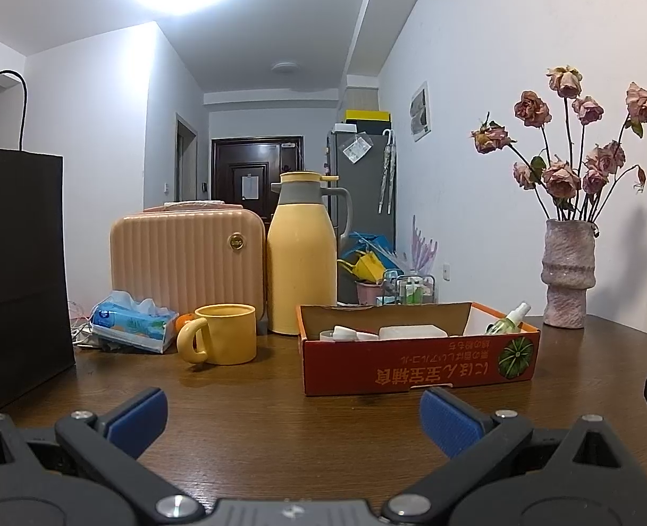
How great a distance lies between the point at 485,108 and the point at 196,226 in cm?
144.5

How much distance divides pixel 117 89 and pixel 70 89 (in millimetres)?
477

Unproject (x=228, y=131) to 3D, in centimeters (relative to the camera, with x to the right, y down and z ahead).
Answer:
(-119.3, -171.1, 484.7)

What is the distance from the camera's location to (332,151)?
10.845ft

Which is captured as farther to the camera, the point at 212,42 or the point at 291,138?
the point at 291,138

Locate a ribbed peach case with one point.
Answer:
[188,257]

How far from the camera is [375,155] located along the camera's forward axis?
129.83 inches

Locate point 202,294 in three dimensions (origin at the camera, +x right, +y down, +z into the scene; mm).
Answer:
(-226, 58, 718)

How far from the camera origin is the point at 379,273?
2841mm

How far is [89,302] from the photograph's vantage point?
273.8 cm

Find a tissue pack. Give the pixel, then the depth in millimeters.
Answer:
(135, 320), 591 millimeters

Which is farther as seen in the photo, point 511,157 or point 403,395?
point 511,157

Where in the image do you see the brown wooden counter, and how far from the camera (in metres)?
[276, 417], 0.404 metres

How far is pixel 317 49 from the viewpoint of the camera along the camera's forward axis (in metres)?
3.53

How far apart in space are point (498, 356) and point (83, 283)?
3.09 m

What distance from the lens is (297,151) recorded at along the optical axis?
16.195ft

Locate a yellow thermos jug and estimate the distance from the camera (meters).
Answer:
[302,257], 0.735 meters

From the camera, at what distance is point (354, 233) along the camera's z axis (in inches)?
120.01

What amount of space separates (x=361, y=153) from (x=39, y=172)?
3043 millimetres

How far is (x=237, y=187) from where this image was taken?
4929 millimetres

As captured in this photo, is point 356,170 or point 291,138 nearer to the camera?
point 356,170
